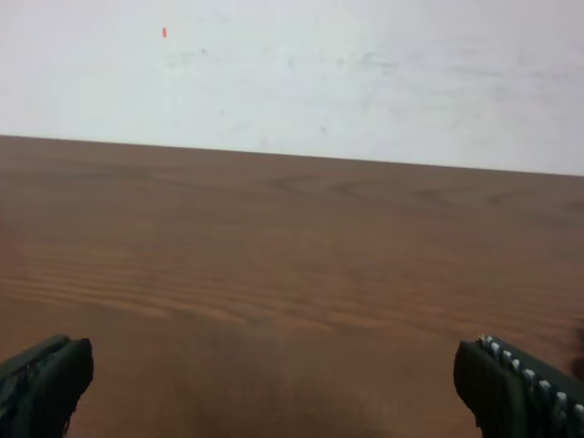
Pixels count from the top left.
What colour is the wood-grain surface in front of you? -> The wood-grain surface is brown.
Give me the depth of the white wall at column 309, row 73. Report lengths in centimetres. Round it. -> 55 centimetres
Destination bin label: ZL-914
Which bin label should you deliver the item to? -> ZL-914
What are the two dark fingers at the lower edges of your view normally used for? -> Gripping and holding objects.
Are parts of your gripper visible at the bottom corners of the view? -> Yes, on both sides.
